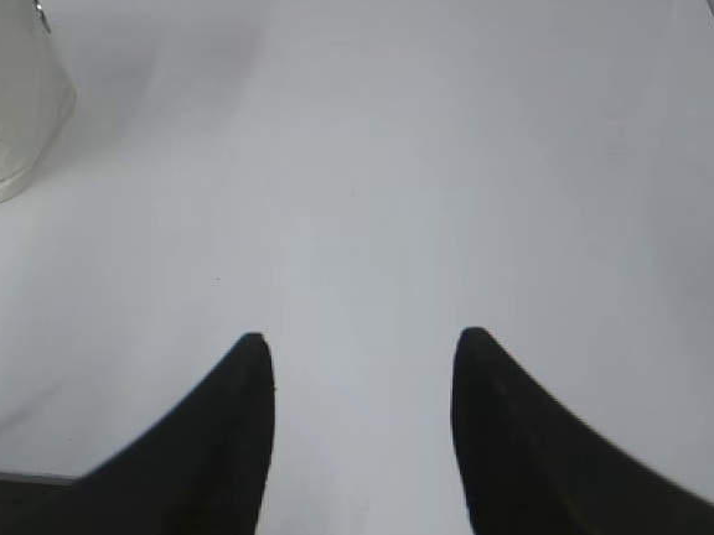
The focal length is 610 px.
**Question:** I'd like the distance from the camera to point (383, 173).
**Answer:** It's 0.373 metres away.

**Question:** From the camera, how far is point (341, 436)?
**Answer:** Looks like 0.289 metres.

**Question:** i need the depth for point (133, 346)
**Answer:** Estimated at 0.310 metres.

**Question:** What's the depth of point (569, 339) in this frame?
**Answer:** About 0.316 metres from the camera.

